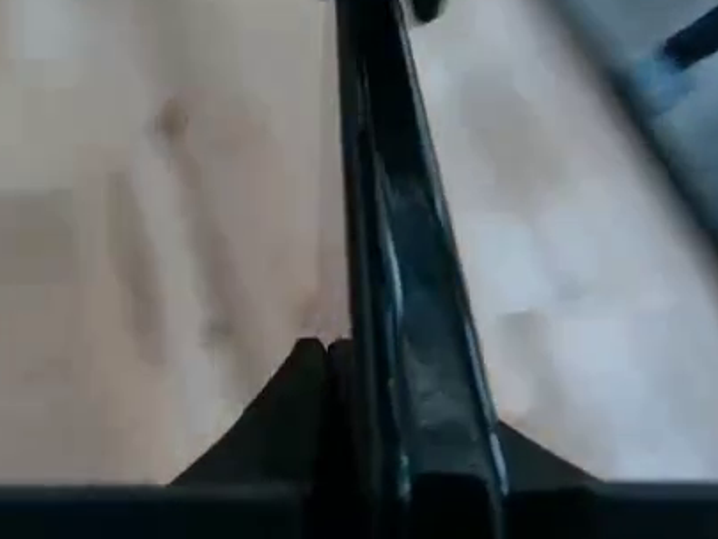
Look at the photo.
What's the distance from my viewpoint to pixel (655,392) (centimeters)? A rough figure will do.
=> The camera is 34 cm from pixel (655,392).
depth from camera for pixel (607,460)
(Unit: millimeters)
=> Looks like 283 mm.
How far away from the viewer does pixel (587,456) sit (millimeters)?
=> Somewhere near 277 mm.
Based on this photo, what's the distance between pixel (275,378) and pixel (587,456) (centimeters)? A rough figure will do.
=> Around 24 cm, point to point.
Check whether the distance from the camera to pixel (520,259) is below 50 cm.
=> yes
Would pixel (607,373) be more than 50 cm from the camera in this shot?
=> no
